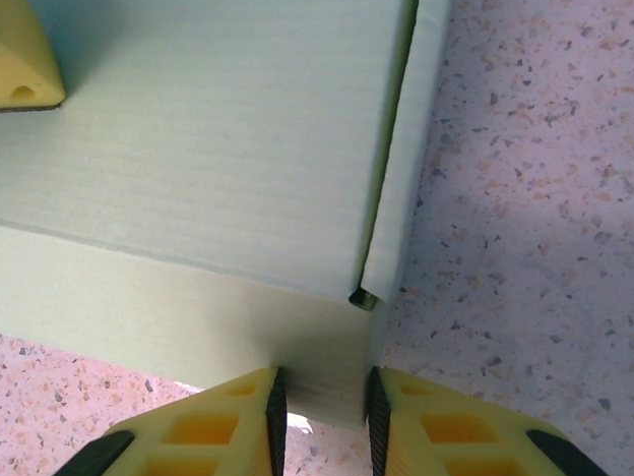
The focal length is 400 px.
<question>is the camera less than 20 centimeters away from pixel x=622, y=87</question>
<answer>Yes</answer>
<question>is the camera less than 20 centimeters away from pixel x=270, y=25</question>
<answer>Yes</answer>
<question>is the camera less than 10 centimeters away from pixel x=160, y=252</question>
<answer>Yes</answer>
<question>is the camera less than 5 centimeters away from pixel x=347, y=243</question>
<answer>No</answer>
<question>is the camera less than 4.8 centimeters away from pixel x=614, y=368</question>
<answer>No</answer>
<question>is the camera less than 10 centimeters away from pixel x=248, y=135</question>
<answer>Yes</answer>
